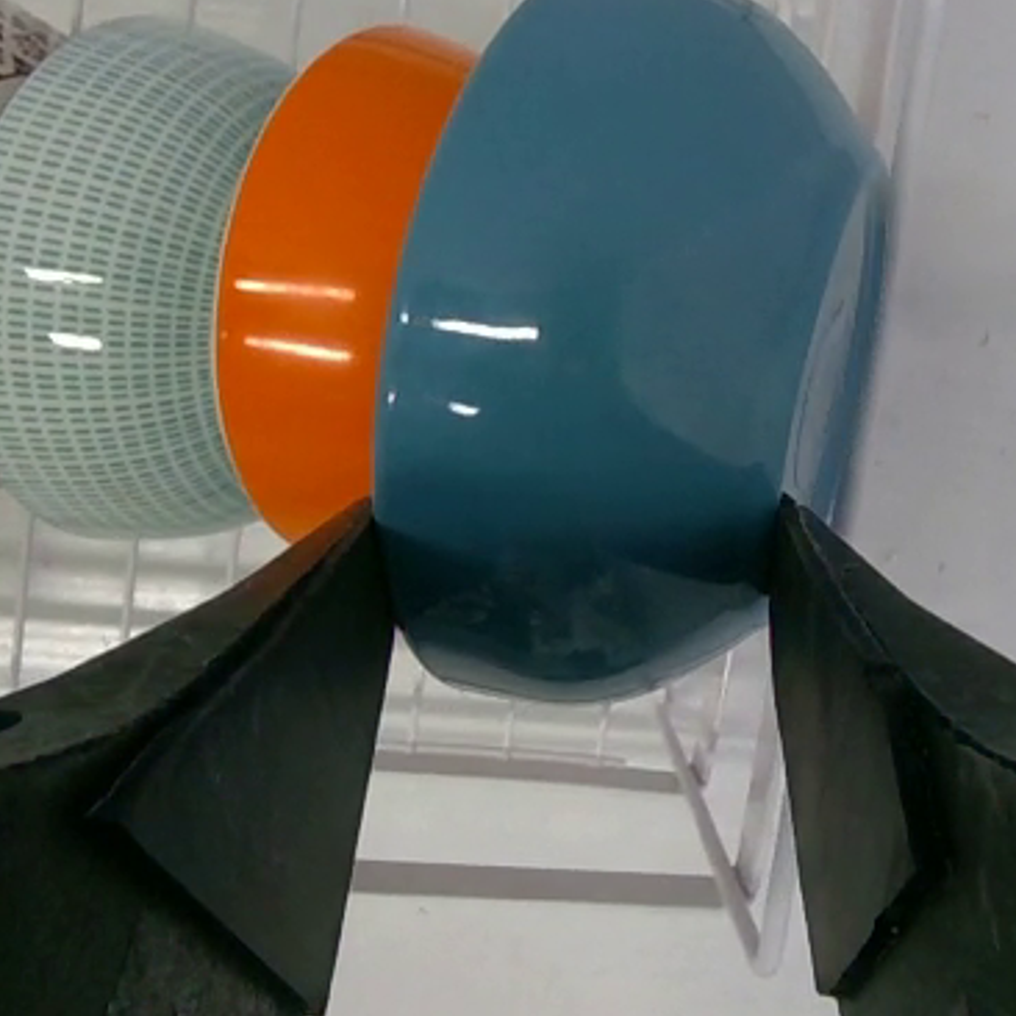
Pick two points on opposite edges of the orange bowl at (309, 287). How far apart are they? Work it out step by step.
Real span ≈ 9.9 cm
Opposite edges: (259, 515), (379, 28)
Span in pixels = √((379 − 259)² + (515 − 28)²) = 502 px
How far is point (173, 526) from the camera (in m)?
0.22
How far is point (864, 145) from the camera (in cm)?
15.2
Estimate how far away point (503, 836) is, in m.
0.35
